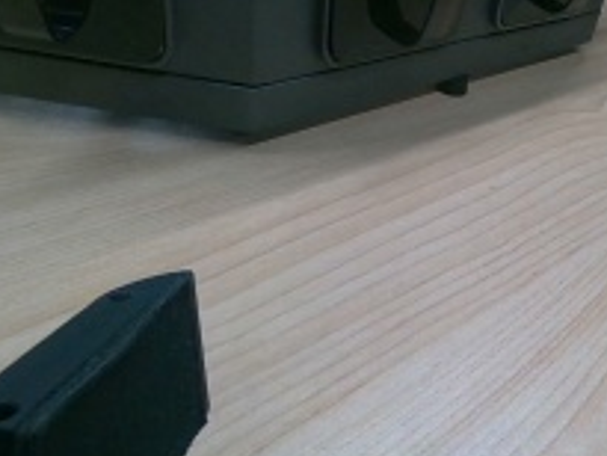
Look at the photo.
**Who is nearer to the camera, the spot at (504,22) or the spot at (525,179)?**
spot at (525,179)

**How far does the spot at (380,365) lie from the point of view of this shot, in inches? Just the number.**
8.2

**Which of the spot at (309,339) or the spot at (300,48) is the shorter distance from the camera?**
spot at (309,339)

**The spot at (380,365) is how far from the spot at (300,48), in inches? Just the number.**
6.0

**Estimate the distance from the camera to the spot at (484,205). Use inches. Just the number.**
11.4

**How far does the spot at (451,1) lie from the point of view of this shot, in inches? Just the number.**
12.5

